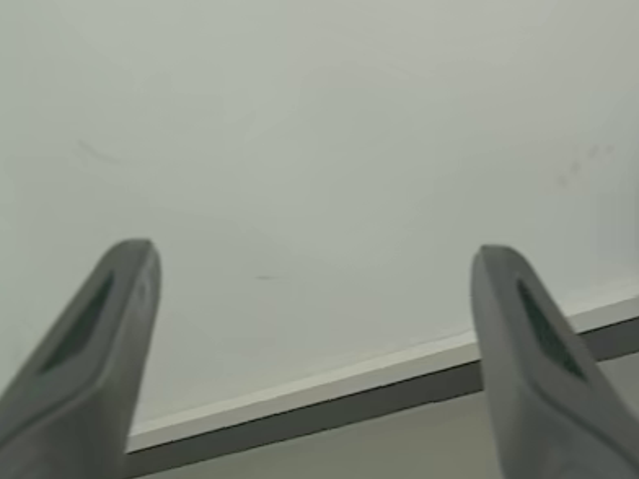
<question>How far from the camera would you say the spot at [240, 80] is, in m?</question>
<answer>0.612 m.</answer>
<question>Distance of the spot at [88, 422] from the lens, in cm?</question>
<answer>8.5 cm.</answer>
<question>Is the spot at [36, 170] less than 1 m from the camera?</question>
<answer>Yes.</answer>
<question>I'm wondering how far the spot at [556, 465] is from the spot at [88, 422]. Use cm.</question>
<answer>4.8 cm.</answer>
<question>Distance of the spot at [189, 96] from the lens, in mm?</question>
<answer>623 mm.</answer>
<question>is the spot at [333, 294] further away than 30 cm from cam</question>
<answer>Yes.</answer>
